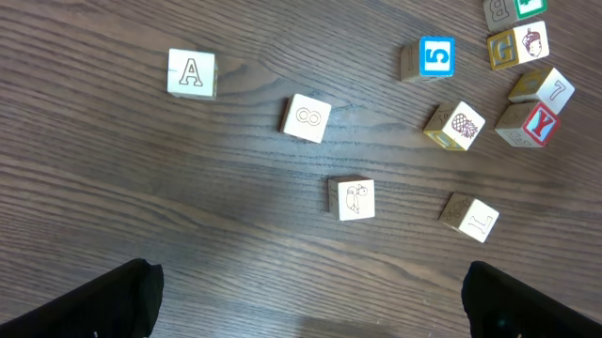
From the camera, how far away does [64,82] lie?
221 mm

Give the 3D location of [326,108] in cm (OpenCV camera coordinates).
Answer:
(1.8, -4.6, 22.7)

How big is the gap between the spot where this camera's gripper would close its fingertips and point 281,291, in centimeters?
18.7

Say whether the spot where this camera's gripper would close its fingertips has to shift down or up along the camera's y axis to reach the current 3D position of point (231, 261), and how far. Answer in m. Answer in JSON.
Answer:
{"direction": "down", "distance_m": 0.043}

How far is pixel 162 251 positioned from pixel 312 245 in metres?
0.124

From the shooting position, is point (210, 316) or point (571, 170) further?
point (571, 170)

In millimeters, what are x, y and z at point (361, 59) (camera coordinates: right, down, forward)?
(51, -94, 261)

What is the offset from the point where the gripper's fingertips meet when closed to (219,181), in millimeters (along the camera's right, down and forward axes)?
(-66, -24, 153)

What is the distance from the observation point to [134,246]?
24.0 cm

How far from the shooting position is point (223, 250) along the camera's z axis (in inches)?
10.00

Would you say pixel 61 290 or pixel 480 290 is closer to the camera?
pixel 480 290

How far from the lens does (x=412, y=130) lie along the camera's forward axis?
0.275 m

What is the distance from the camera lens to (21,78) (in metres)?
0.215

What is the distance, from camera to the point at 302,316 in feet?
0.896

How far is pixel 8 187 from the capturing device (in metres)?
0.220

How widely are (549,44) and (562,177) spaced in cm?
13.5

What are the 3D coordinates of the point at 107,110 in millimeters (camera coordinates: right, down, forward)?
(-146, -45, 228)

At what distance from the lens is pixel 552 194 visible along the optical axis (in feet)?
1.022

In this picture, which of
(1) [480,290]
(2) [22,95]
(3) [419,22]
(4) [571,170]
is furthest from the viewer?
(4) [571,170]

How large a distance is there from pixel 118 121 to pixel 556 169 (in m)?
0.408

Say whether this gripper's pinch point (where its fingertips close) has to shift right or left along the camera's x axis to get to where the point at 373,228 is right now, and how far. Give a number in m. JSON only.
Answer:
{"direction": "right", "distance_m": 0.066}

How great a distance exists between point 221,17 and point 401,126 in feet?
0.574

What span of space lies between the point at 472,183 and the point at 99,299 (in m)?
0.306

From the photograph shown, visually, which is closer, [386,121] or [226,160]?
[226,160]

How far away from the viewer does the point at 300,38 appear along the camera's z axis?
249 millimetres

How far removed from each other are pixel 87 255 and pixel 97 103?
4.62 inches

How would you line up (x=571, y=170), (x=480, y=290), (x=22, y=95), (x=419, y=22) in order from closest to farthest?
(x=480, y=290) < (x=22, y=95) < (x=419, y=22) < (x=571, y=170)
